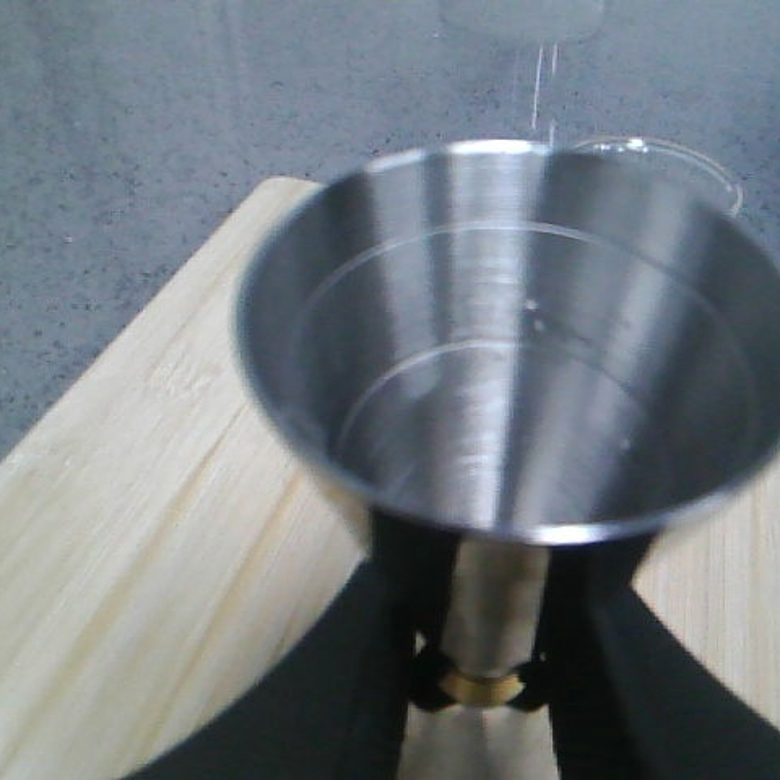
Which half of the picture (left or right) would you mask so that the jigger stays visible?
left

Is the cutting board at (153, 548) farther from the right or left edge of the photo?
right

